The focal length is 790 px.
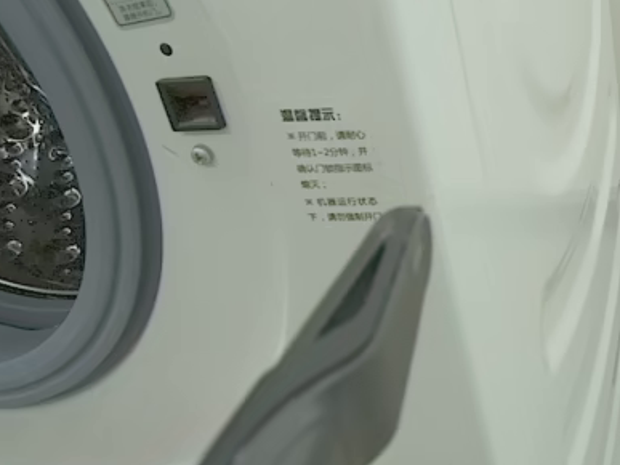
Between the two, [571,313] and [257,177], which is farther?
[571,313]

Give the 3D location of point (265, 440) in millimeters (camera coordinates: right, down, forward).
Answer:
(-4, 19, 77)

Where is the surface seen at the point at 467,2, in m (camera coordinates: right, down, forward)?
(0.060, -0.093, 0.309)

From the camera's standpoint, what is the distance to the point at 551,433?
421 millimetres

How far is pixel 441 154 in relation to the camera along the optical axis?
281mm

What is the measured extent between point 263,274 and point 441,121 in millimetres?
109

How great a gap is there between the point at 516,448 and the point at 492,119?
0.16 meters

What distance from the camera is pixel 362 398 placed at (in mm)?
84

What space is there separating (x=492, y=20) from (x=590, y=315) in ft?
0.89

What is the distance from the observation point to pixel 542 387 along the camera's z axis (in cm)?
40.4

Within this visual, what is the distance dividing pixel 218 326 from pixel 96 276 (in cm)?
5.7

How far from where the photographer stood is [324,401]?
0.08 m

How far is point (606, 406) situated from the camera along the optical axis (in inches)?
23.42

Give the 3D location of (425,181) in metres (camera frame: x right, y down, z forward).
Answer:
(0.039, -0.018, 0.276)

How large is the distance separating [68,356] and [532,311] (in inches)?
8.98

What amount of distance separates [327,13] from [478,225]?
4.22 inches

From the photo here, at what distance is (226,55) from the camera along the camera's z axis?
11.11 inches

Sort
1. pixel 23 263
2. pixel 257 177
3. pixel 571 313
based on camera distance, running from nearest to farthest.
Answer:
pixel 257 177 < pixel 571 313 < pixel 23 263

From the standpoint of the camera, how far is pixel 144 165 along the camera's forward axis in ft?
1.15

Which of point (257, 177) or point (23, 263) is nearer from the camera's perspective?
point (257, 177)

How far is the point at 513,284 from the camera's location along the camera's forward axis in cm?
36.4

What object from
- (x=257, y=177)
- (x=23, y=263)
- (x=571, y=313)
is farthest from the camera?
(x=23, y=263)
